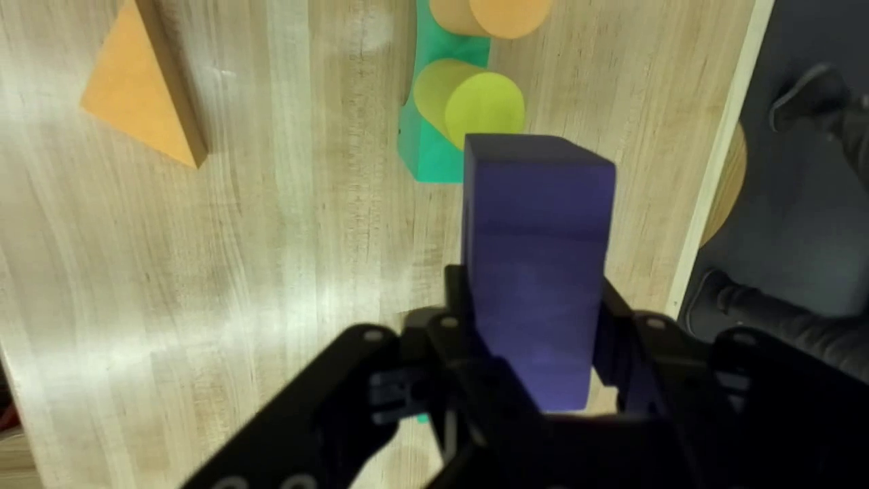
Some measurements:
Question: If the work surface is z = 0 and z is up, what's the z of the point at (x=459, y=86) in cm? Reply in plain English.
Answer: Its height is 15.7 centimeters.

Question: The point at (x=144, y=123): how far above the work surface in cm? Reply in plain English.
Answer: Its height is 3.9 centimeters.

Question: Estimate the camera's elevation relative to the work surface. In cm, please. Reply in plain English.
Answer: The camera is at 37.7 centimeters.

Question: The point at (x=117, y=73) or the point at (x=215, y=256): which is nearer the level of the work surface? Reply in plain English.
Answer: The point at (x=215, y=256) is lower.

